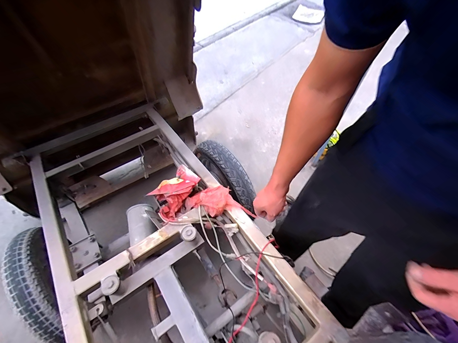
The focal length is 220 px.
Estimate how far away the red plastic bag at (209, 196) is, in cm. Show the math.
Edge pixels: (147, 194), (256, 216)
Physical size ~ 35.7 cm
Apparent size = sqrt((256 - 147)**2 + (216 - 194)**2) = 111 px
Depth = focal length * physical size / apparent size = 220 * 35.7 / 111 = 70.8 cm
